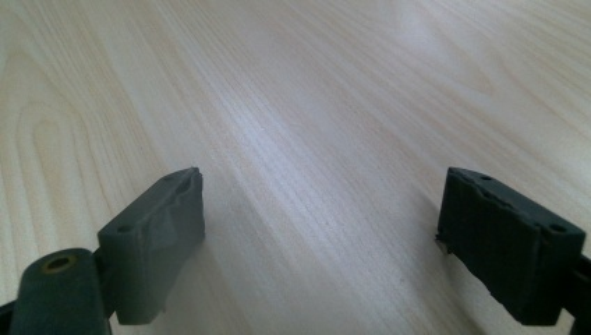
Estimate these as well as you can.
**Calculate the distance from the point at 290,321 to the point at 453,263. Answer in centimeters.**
About 5.5 centimeters apart.

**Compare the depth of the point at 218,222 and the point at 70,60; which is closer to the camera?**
The point at 218,222 is in front.

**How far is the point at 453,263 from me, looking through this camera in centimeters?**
It's 9.7 centimeters away.

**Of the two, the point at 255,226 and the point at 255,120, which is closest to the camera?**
The point at 255,226 is in front.

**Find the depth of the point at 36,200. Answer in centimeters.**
Approximately 10.8 centimeters.

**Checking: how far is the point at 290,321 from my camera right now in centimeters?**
Roughly 8.9 centimeters from the viewpoint.

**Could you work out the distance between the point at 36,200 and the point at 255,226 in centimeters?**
Straight line: 8.0 centimeters.

